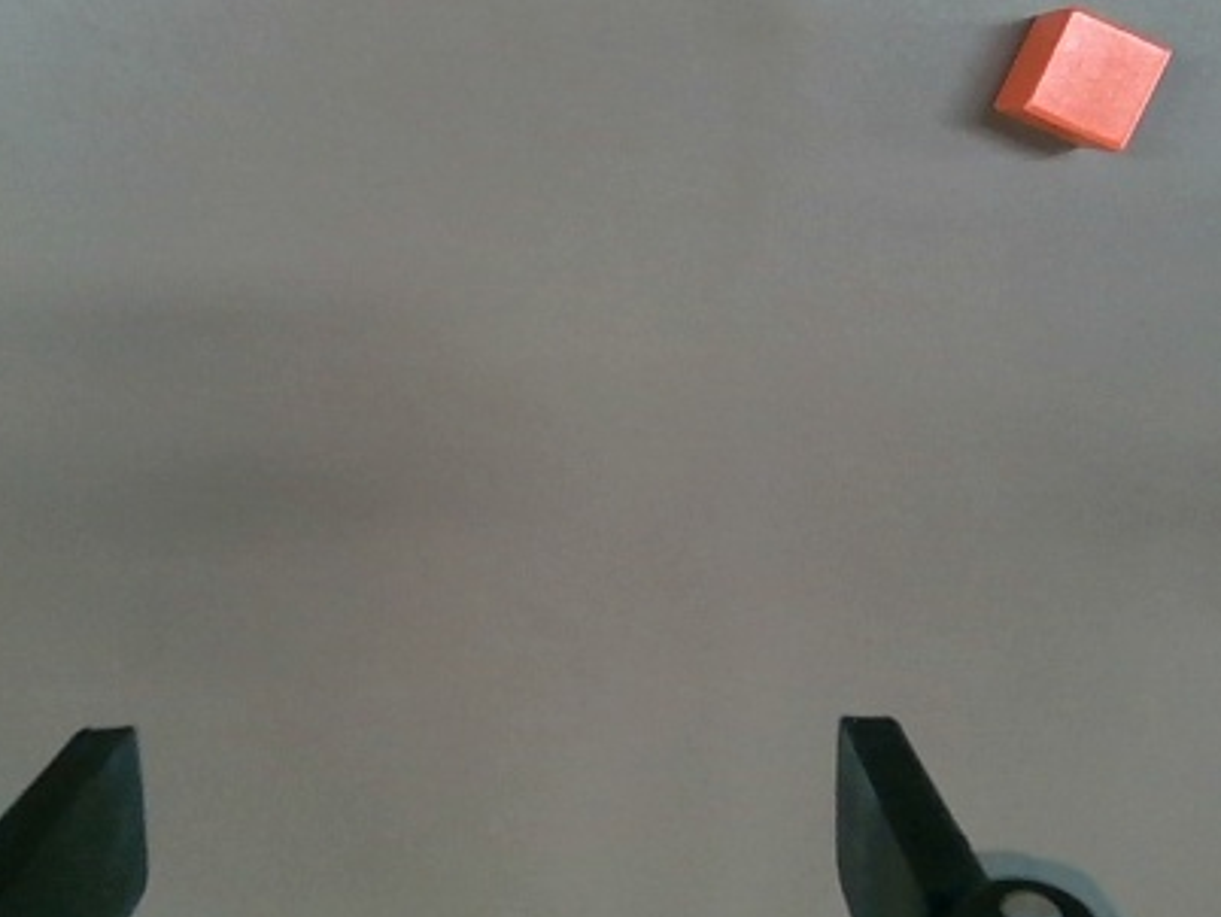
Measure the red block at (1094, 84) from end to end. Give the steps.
Physical span ≈ 5.8 cm
Opposite edges: (1020, 51), (1142, 106)
Span in the image = sqrt((1142 - 1020)^2 + (106 - 51)^2) = 134 px
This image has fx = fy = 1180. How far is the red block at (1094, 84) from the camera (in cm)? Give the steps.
Distance = focal length * physical span / span in the image = 1180 * 5.8 / 134 = 51.1 cm
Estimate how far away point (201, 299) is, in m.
0.598
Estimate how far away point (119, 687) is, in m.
0.637
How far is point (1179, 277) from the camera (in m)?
0.578
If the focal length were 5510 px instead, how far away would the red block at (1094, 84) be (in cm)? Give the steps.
Distance = focal length * physical span / span in the image = 5510 * 5.8 / 134 = 238.5 cm
